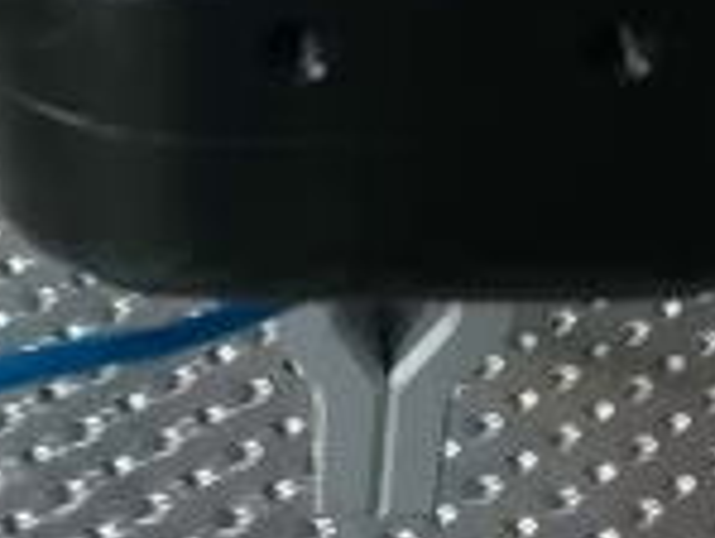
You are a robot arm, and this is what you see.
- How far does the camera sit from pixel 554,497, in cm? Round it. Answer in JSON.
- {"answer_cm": 36}
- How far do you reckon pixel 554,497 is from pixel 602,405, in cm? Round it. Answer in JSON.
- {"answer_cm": 3}
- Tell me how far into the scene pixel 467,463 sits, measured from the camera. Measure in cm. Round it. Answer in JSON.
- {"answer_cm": 37}
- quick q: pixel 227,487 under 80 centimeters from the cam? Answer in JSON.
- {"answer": true}
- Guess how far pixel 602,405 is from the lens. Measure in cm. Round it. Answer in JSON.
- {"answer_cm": 39}
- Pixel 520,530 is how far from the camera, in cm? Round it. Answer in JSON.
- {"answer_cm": 36}
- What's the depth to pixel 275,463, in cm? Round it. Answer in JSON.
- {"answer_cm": 36}
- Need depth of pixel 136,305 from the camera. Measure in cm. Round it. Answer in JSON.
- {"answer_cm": 39}
